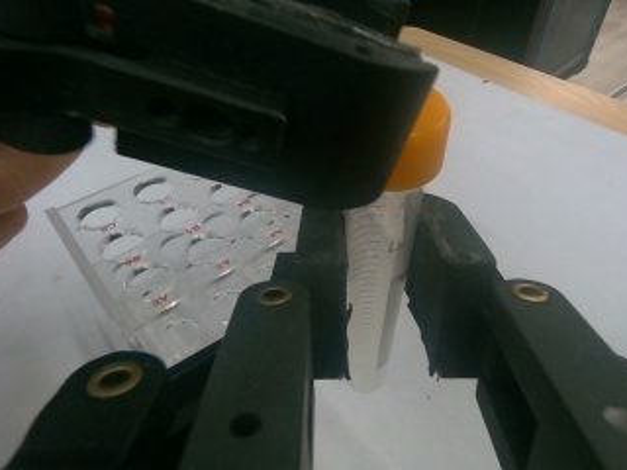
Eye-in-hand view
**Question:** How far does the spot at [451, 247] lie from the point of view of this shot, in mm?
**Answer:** 78 millimeters.

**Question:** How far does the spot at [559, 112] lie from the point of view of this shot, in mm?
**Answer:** 353 millimeters.

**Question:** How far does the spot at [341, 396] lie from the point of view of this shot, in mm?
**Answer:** 193 millimeters.

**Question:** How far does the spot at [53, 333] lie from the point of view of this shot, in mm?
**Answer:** 229 millimeters.

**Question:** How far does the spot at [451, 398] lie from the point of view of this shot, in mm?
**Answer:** 188 millimeters.

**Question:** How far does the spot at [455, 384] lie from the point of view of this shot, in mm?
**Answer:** 192 millimeters.

